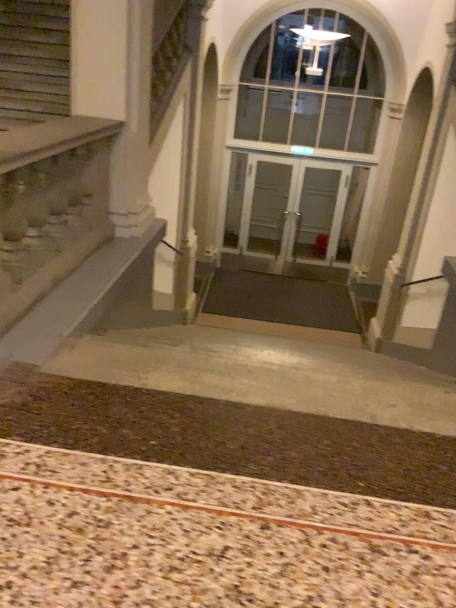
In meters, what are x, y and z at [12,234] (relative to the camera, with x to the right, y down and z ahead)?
(-1.11, -0.36, 2.85)

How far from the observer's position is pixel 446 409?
2.52 metres

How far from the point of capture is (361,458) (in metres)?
2.16

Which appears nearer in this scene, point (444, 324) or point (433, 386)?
point (433, 386)

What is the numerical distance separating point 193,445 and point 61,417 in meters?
0.54

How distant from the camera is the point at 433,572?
1.72 metres

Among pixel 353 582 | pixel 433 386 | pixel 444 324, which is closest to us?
pixel 353 582

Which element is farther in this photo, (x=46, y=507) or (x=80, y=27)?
(x=80, y=27)

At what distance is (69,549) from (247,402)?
996 millimetres

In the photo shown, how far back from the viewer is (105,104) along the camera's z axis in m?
4.02

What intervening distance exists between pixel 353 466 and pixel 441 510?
335mm

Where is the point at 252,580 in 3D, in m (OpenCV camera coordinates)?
(0.07, 0.81, 1.63)

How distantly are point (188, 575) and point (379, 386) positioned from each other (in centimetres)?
141

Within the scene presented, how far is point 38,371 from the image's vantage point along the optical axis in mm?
2489

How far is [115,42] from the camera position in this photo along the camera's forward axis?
3855 millimetres

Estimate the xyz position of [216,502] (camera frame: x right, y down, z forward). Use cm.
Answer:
(-4, 68, 190)

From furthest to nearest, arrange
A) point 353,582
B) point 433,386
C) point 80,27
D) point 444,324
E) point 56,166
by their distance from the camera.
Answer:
1. point 444,324
2. point 80,27
3. point 56,166
4. point 433,386
5. point 353,582

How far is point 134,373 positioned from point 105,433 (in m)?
0.43

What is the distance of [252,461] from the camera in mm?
2093

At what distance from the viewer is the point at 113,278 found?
141 inches

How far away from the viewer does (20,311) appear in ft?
9.48

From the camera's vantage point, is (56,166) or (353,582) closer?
(353,582)

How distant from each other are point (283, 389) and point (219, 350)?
608 millimetres
